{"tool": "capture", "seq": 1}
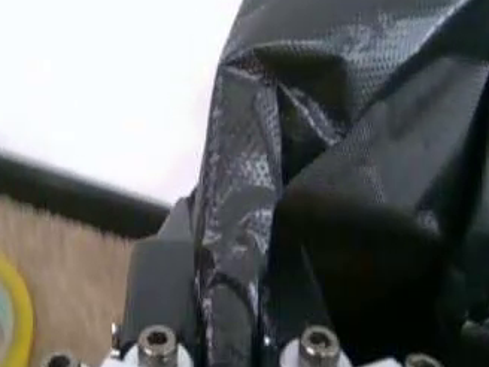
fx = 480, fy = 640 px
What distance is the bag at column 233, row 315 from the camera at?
About 0.096 m

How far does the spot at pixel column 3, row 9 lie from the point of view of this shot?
About 0.374 m

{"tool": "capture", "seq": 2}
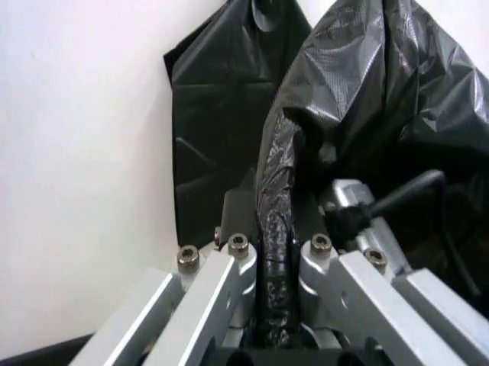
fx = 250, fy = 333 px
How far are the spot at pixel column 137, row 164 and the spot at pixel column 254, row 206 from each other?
About 0.365 m

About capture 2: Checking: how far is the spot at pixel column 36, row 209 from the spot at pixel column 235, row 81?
About 0.350 m

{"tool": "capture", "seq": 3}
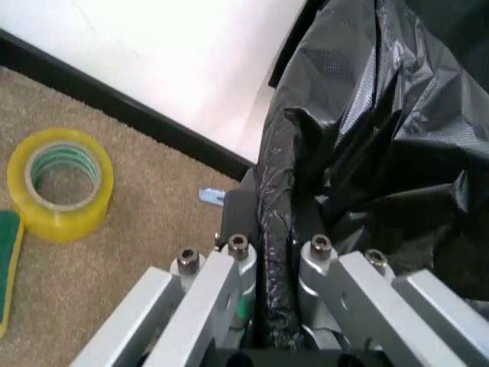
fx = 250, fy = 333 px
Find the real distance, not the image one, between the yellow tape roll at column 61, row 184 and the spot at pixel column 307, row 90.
About 0.390 m

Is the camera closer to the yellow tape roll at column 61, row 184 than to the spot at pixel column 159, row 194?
Yep

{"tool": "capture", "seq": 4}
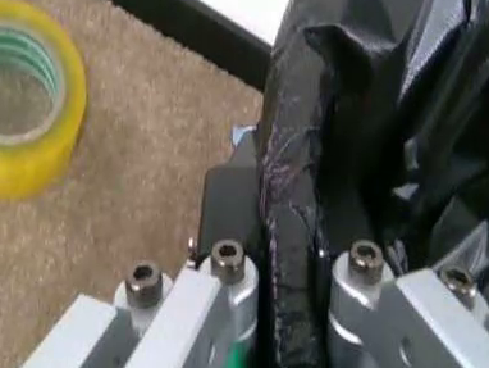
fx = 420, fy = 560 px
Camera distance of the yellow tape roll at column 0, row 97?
About 0.346 m

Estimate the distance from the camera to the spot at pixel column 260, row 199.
About 0.108 m

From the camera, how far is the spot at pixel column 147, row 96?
About 0.416 m

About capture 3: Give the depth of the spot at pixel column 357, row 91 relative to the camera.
About 0.133 m

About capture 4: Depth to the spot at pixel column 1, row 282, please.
About 0.310 m

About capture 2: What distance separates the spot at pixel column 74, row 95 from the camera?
About 0.355 m

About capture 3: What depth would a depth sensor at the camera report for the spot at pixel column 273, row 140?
About 0.120 m

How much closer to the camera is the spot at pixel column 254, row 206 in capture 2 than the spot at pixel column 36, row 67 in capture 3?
0.288 m

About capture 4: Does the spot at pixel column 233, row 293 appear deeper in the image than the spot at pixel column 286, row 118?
Nope

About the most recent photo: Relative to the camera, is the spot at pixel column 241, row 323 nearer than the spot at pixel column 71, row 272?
Yep

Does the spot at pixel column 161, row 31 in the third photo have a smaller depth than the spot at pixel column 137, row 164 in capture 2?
Yep

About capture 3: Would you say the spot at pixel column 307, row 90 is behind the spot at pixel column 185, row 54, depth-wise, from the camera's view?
Nope

